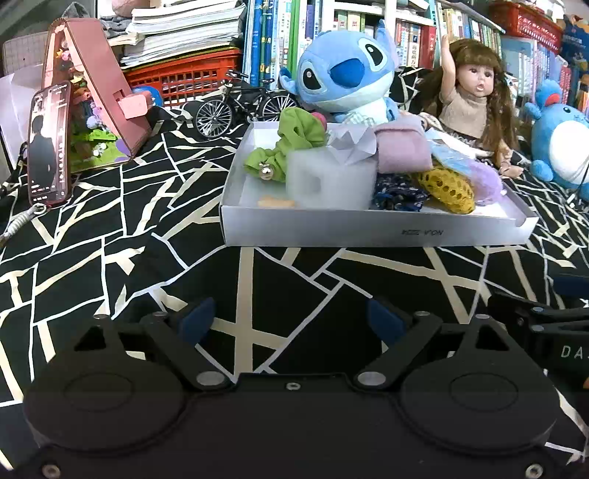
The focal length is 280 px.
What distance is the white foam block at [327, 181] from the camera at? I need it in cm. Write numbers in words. Twenty-one centimetres
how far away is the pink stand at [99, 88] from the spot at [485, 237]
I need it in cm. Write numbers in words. Forty-eight centimetres
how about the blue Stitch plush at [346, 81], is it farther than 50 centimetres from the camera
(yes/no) No
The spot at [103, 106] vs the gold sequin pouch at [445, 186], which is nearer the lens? The gold sequin pouch at [445, 186]
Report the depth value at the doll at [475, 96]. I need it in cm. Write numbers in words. Thirty-five centimetres
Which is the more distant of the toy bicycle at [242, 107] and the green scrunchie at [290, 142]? The toy bicycle
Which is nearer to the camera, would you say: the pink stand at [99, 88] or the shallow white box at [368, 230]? The shallow white box
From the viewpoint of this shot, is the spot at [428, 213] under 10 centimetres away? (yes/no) No
